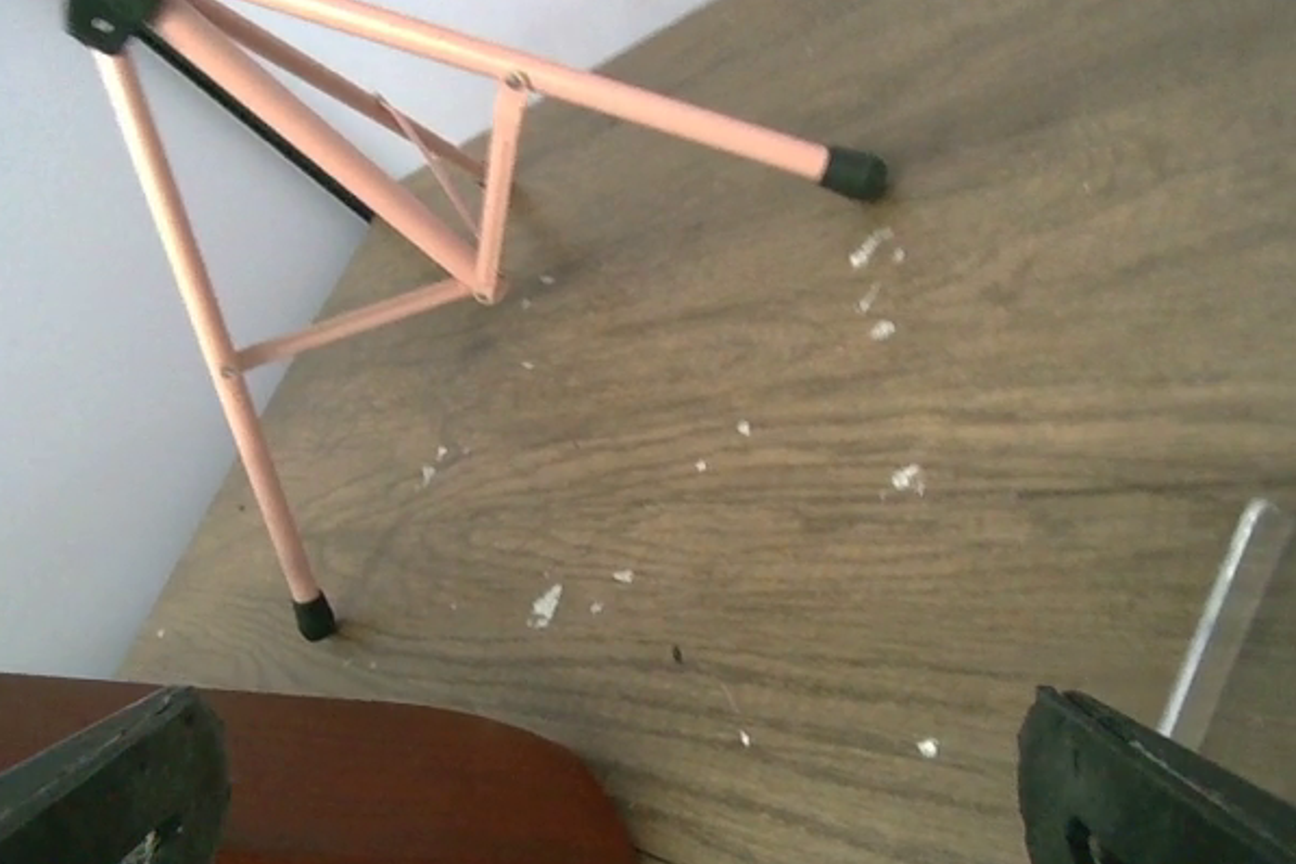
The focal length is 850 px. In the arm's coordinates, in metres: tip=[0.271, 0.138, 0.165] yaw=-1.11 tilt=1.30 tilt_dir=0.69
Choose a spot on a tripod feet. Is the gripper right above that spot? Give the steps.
Tripod feet: pixel (858, 174)
Where the gripper would land: below the image
Offset right in the image ≈ 0.024 m
Offset up in the image ≈ 0.276 m
Image right, in the arm's axes = (cos(yaw), sin(yaw)) = (cos(-1.11), sin(-1.11)) = (0.445, -0.896)
Image up, in the arm's axes = (-sin(yaw), cos(yaw)) = (0.896, 0.445)
Move = offset right × image right + offset up × image up = 0.024 × (0.445, -0.896) + 0.276 × (0.896, 0.445) = (0.258, 0.101) m
Target = tip + move = (0.271, 0.138) + (0.258, 0.101) = (0.529, 0.239) m
Length of the move = √(0.258² + 0.101²) = 0.277 m
Lined up (within 0.02 m)? 0.277 ≥ 0.02, so no
